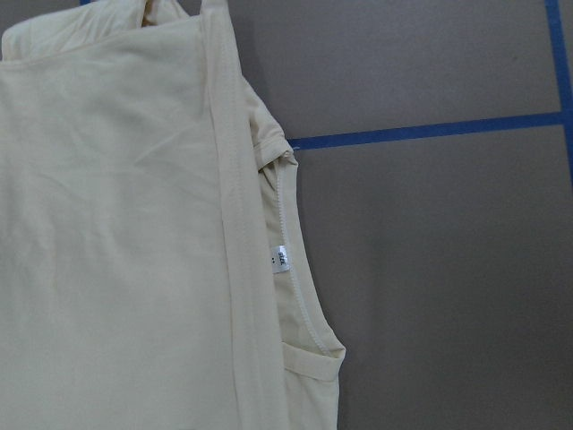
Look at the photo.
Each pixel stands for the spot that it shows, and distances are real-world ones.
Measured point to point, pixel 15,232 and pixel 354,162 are 29.0 centimeters apart.
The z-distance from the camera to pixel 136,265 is 33.9 centimeters.
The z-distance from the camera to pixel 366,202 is 32.7 centimeters.
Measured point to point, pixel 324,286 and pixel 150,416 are 17.1 centimeters apart.
